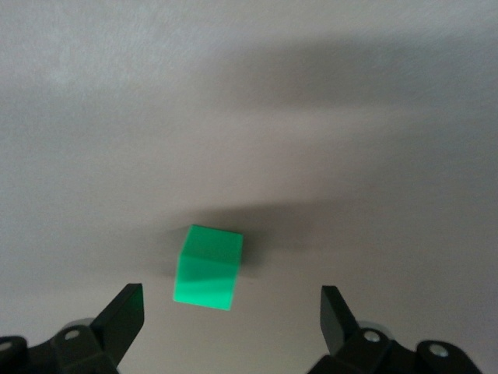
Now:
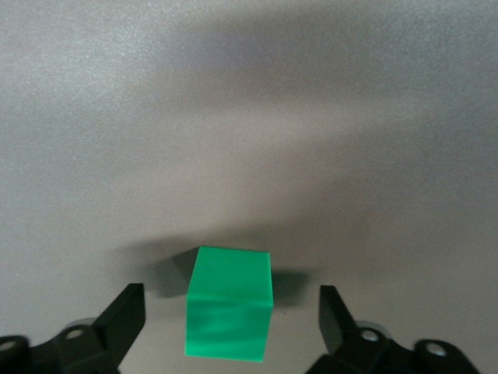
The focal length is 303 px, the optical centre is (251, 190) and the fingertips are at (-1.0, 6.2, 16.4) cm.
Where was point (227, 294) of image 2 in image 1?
[207, 257]
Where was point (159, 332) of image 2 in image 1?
[153, 284]
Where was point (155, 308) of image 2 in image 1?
[151, 268]
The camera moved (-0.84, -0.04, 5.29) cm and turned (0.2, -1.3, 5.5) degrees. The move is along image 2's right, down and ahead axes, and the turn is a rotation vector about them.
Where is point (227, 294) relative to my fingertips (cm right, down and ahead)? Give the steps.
Same point in image 1: (207, 257)
Lens distortion: small
With the camera's turn undone = (207, 257) rotated by (-0.2, 1.3, -5.5) degrees = (221, 261)
Parallax in y = 261 - 294 = -33 px
Pixels from centre = 261 - 190 = 71 px
Depth = (focal length · move down - pixels from centre · move ahead) / parallax = (303 · (-0.04) - 71 · 5.29) / (-33) = (-12.12 - 375.59) / (-33) = -387.71 / (-33) = 11.7 cm
Right of the camera = (x - centre x) · depth / focal length = (227 - 251) · 11.7 / 303 = -0.9 cm
Down from the camera = (y - centre y) · depth / focal length = (294 - 190) · 11.7 / 303 = 4.0 cm
From the fingertips = (right, down, depth) - fingertips = (-0.9, 4.0, 11.7) - (-1.0, 6.2, 16.4) = (0.1, -2.2, -4.7) cm
Between the fingers? no
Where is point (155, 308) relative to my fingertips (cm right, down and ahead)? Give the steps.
Same point in image 1: (151, 268)
Lens distortion: small
With the camera's turn undone = (151, 268) rotated by (-0.2, 1.3, -5.5) degrees = (166, 277)
Parallax in y = 277 - 308 = -31 px
Pixels from centre = 277 - 190 = 87 px
Depth = (focal length · move down - pixels from centre · move ahead) / parallax = (303 · (-0.04) - 87 · 5.29) / (-31) = (-12.12 - 460.23) / (-31) = -472.35 / (-31) = 15.2 cm
Right of the camera = (x - centre x) · depth / focal length = (155 - 251) · 15.2 / 303 = -4.8 cm
Down from the camera = (y - centre y) · depth / focal length = (308 - 190) · 15.2 / 303 = 5.9 cm
From the fingertips = (right, down, depth) - fingertips = (-4.8, 5.9, 15.2) - (-1.0, 6.2, 16.4) = (-3.8, -0.3, -1.2) cm
Between the fingers? maybe
